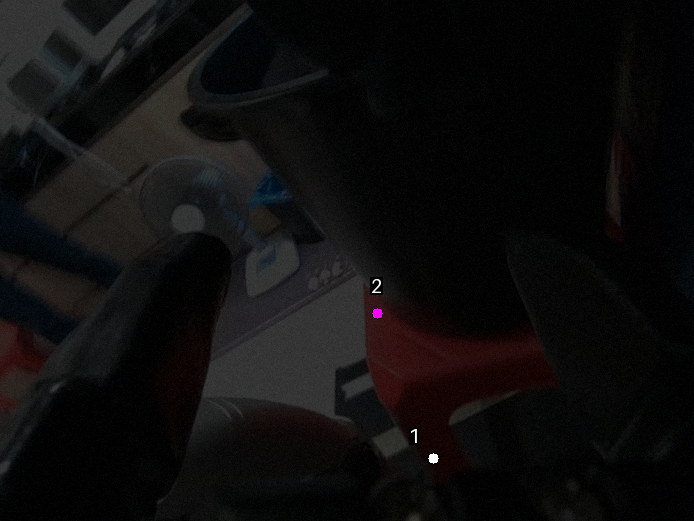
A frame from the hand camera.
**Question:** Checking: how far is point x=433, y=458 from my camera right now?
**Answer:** approx. 19.4 inches

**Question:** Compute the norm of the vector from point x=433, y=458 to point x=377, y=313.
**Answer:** approx. 6.9 inches

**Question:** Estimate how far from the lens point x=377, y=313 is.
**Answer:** approx. 19.5 inches

